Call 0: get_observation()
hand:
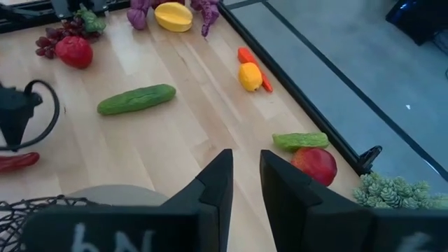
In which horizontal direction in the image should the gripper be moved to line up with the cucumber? left
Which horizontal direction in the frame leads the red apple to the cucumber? left
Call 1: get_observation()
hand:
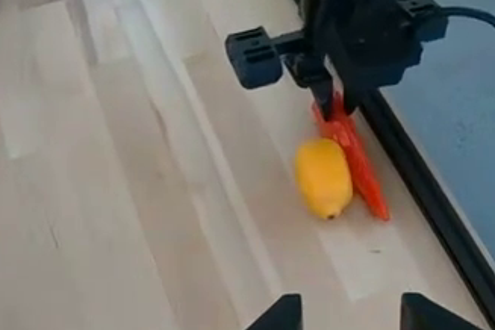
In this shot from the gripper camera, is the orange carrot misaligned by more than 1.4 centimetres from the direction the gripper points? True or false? true
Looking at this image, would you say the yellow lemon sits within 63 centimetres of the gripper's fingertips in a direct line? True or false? true
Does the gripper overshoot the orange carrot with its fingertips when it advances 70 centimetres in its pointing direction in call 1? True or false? true
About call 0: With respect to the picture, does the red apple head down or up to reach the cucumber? up
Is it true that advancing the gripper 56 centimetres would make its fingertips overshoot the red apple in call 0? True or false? true
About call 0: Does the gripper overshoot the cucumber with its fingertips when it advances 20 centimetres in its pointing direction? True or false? false
